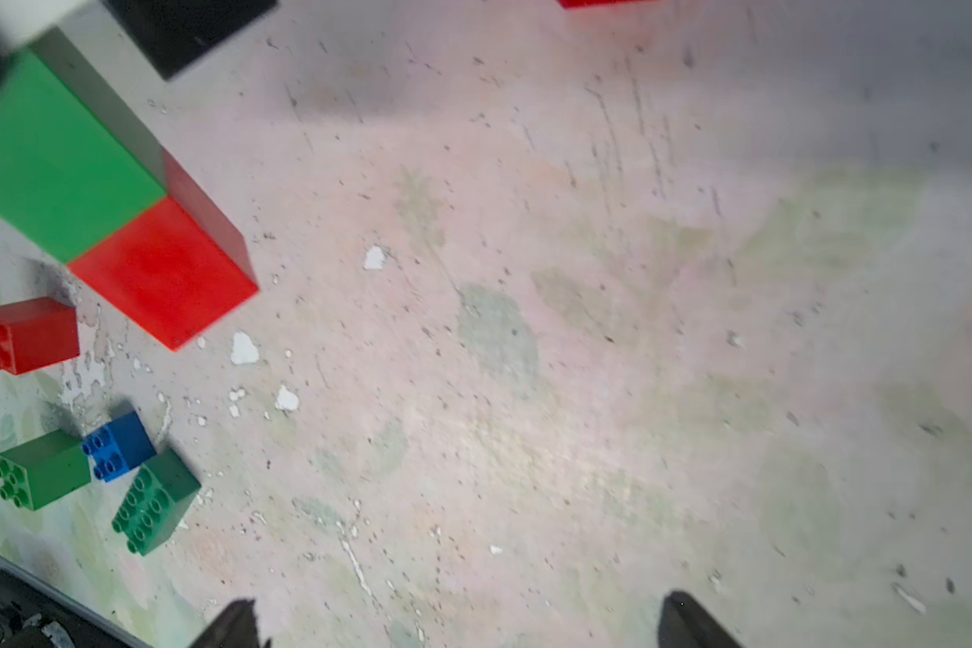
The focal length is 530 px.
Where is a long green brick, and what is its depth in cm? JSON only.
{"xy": [165, 487], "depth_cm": 31.8}
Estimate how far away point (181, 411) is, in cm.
32.4
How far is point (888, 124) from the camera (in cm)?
15.4
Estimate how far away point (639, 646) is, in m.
0.227
